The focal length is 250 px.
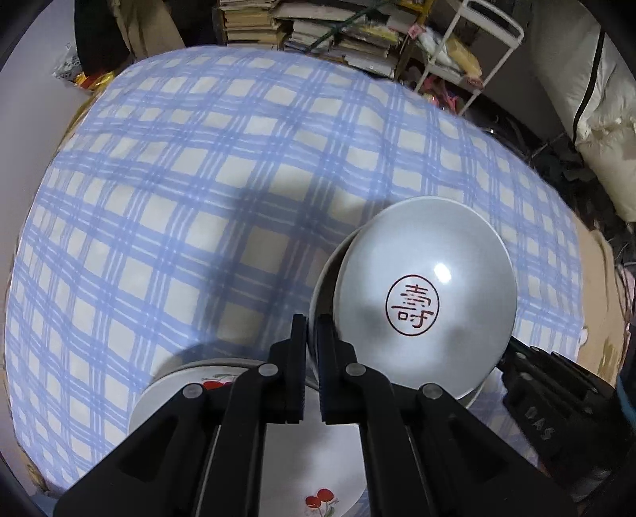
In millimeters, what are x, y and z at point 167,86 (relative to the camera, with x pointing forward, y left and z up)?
(211, 188, 217)

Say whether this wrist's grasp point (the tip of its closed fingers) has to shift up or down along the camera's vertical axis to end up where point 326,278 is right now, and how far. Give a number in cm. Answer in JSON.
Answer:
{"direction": "up", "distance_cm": 2.4}

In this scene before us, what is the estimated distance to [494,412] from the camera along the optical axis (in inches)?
6.59

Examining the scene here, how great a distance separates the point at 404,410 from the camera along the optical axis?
0.207 feet

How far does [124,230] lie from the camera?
0.540 ft

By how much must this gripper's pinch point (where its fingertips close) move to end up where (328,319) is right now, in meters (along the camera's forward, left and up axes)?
(-0.017, -0.007, 0.006)

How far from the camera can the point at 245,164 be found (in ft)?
0.63

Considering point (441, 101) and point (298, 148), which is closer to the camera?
point (298, 148)

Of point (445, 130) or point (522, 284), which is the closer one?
point (522, 284)

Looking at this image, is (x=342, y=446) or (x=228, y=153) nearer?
(x=342, y=446)

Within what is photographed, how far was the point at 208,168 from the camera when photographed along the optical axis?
0.19 metres

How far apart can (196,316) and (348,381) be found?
0.13 m

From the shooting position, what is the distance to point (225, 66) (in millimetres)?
223

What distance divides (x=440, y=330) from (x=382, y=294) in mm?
50

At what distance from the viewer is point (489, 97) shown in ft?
2.61

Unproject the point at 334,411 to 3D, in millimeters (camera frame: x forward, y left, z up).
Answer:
(65, -6, -47)

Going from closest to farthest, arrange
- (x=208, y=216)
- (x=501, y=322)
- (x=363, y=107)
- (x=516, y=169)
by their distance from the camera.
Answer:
1. (x=501, y=322)
2. (x=208, y=216)
3. (x=363, y=107)
4. (x=516, y=169)

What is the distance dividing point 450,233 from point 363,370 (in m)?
0.10

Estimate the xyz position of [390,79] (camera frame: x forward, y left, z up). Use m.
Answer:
(0.717, -0.287, 0.674)

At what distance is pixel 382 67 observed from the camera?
2.217ft

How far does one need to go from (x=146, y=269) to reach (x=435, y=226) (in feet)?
0.69

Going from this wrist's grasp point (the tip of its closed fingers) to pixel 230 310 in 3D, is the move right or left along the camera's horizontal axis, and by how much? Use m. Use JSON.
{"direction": "left", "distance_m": 0.060}

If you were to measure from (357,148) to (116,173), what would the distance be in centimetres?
24.3

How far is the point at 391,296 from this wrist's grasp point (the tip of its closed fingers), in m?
0.05

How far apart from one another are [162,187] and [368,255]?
180 millimetres

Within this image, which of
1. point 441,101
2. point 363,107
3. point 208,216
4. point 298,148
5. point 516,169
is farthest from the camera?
point 441,101

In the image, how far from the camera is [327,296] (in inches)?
4.90
